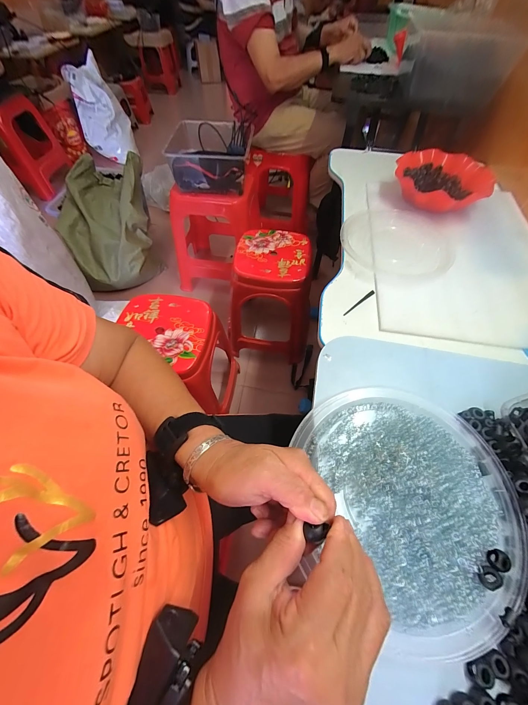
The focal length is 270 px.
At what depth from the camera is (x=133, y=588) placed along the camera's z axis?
181 millimetres

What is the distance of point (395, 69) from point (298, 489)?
1.313m

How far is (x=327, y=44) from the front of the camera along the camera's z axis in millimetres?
912

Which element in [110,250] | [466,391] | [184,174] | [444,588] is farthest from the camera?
[110,250]

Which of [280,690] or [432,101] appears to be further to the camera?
[432,101]

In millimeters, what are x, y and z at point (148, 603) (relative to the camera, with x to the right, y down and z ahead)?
(-90, 195, 209)

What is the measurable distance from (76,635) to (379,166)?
1.055 meters

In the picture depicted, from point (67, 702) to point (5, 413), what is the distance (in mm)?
149

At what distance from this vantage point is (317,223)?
1353mm

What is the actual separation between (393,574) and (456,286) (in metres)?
0.490

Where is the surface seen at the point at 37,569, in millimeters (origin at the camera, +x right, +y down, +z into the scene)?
(-118, 112, 139)

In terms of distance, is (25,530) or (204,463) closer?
(25,530)

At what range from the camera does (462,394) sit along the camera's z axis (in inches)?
13.85

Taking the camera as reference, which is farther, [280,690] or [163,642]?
[163,642]

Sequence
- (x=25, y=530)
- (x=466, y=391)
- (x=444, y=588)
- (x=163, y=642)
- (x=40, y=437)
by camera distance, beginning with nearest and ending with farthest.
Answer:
(x=25, y=530) → (x=40, y=437) → (x=163, y=642) → (x=444, y=588) → (x=466, y=391)

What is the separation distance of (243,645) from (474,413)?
32.9 centimetres

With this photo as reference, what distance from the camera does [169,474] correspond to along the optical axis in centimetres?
25.4

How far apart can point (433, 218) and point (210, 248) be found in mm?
1268

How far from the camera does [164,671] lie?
188 millimetres

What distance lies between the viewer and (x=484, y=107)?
78.3 cm

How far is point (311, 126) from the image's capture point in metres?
1.067

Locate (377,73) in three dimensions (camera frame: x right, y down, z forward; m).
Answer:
(0.375, -0.918, 0.885)

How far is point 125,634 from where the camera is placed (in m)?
0.170
